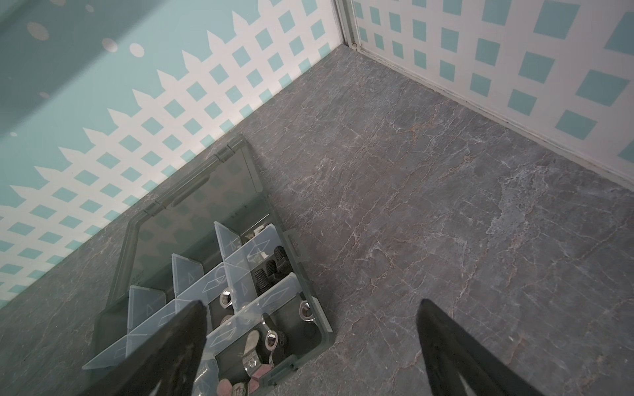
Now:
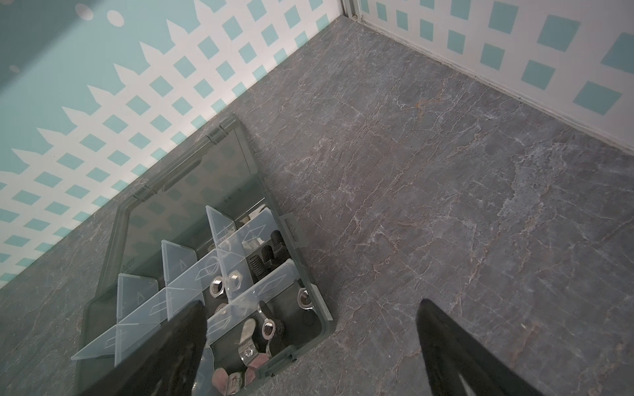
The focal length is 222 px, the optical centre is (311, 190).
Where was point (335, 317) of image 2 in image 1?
[335, 330]
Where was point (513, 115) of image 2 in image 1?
[499, 140]
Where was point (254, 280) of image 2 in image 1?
[258, 293]
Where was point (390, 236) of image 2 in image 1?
[386, 252]
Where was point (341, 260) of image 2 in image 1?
[340, 274]
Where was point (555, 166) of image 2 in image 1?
[538, 187]
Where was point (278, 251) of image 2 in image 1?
[281, 266]
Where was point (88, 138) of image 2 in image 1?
[104, 156]
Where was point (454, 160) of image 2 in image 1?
[445, 181]
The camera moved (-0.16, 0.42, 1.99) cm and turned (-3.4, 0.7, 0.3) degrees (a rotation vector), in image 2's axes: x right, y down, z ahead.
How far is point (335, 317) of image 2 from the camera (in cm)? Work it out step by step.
Same point in image 1: (335, 330)
Lens distortion: small, but non-square pixels can throw off triangulation
Depth by eye: about 22.8 cm
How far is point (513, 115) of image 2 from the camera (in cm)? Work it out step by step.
Same point in image 1: (499, 140)
Lens distortion: small
With the camera's turn undone = (499, 140) rotated by (3.4, -0.7, -0.3) degrees = (497, 126)
Parallax in x = 497 - 513 = -16 px
Pixels from centre = 497 - 311 = 186 px
Depth = (focal length * move right - pixels from centre * move ahead) / parallax = (222 * (-0.16) - 186 * 1.99) / (-16) = (-35.52 - 370.14) / (-16) = -405.66 / (-16) = 25.4 cm
